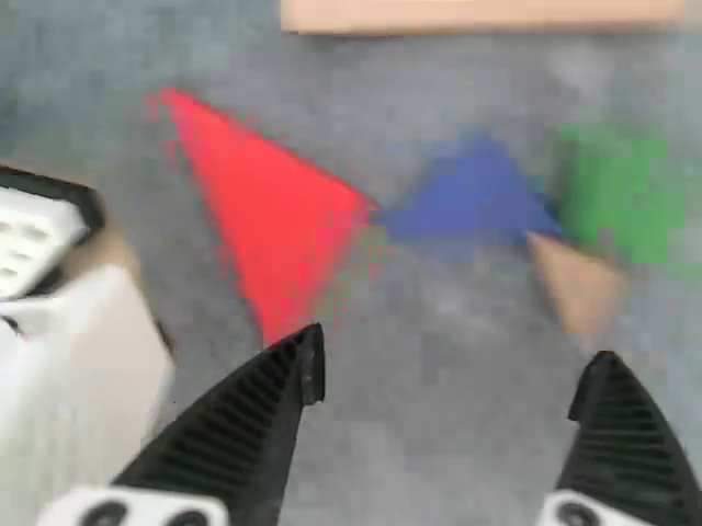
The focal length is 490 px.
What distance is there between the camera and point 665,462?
83mm

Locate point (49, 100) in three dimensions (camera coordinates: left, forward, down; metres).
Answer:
(0.095, 0.151, -0.050)

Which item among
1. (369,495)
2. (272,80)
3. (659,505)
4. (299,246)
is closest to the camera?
(659,505)

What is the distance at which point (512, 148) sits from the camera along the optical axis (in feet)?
0.558

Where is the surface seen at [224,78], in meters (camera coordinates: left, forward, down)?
(0.043, 0.154, -0.057)

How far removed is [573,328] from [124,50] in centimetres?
18.2

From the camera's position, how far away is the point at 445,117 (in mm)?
164

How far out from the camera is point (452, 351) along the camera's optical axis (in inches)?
7.89

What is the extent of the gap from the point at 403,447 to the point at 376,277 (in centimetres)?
8.5

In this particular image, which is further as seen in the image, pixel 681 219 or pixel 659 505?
pixel 681 219

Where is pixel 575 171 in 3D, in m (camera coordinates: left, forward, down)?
(-0.075, 0.176, -0.033)

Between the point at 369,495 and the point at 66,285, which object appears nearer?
the point at 66,285

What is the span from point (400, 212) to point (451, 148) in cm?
2.8

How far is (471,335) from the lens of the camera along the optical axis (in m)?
0.198

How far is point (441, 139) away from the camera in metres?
0.166

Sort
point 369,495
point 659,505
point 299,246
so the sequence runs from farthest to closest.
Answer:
point 369,495, point 299,246, point 659,505

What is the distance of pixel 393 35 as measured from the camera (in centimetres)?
15.2

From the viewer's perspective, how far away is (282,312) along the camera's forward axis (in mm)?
187

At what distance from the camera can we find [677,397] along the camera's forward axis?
0.219 metres

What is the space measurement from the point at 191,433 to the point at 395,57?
12.3 cm

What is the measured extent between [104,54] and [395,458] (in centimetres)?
19.0

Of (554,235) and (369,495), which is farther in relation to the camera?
(369,495)

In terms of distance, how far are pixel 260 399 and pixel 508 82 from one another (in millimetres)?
126
